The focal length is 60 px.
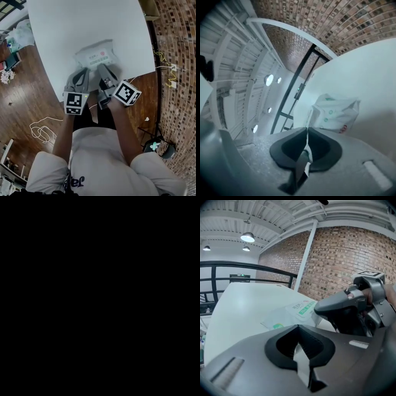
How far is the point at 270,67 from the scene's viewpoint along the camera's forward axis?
147.54 inches

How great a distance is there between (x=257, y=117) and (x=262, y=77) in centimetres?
346.1

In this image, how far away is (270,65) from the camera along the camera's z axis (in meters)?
3.596

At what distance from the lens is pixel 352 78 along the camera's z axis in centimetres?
13.3

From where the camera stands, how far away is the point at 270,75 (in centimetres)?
216.5

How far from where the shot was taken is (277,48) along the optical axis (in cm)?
184.3

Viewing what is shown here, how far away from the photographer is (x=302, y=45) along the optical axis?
1103 millimetres

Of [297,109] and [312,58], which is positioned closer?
[297,109]

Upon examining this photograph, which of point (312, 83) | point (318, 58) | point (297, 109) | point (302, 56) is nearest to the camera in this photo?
point (312, 83)

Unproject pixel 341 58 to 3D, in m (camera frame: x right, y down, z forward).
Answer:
(0.224, -0.216, 0.224)

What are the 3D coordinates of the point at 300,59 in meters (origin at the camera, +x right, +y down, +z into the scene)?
(0.057, -1.465, 2.004)

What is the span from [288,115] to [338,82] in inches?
44.75

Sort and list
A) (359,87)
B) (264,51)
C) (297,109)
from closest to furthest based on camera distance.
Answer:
(359,87), (297,109), (264,51)

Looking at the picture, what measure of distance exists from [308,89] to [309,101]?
0.179 metres

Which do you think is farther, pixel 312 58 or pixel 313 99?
pixel 312 58

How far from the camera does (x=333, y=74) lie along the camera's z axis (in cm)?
25.5

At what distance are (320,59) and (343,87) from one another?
1.583 m

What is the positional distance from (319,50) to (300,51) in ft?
2.263

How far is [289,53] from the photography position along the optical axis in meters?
1.871

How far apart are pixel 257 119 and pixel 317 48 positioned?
247.06 inches

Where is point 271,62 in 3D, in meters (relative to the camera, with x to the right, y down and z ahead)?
(-1.882, -2.399, 3.599)

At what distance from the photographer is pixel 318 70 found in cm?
52.1

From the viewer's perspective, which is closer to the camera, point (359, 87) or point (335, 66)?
point (359, 87)
